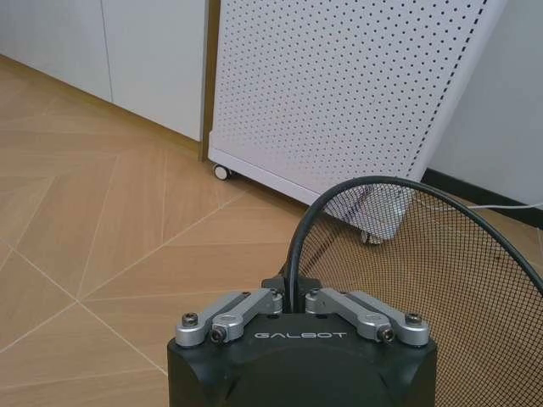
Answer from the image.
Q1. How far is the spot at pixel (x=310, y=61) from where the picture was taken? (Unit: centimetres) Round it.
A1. Somewhere near 70cm.

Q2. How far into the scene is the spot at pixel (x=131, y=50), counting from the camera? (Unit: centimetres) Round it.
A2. Close to 101cm.

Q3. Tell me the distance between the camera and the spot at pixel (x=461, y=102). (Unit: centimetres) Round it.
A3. I'd say 105cm.

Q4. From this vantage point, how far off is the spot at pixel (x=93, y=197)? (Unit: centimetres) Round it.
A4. About 84cm from the camera.

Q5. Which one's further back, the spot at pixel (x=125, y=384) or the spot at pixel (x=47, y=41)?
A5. The spot at pixel (x=47, y=41) is the farther one.

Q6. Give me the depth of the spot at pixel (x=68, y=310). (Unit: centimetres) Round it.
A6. 57cm from the camera.

